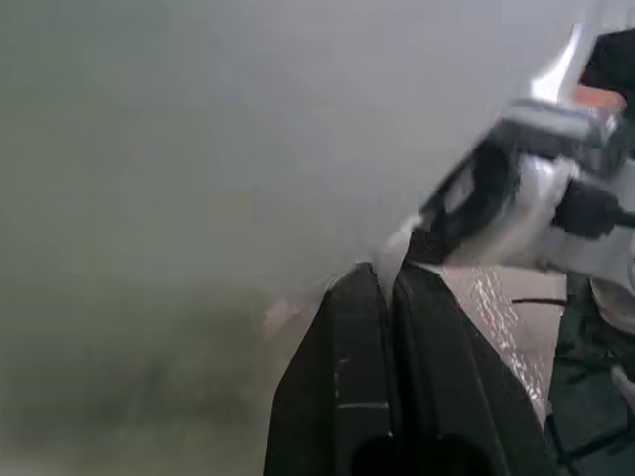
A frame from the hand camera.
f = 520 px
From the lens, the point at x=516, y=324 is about 12.5 in away.
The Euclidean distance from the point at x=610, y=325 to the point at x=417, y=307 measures 6.8 in.
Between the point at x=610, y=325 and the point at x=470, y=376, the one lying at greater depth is the point at x=610, y=325.
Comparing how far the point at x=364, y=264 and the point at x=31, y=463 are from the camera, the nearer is the point at x=364, y=264.
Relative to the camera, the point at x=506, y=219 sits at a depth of 5.9 in.
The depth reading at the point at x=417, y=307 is 2.9 in.
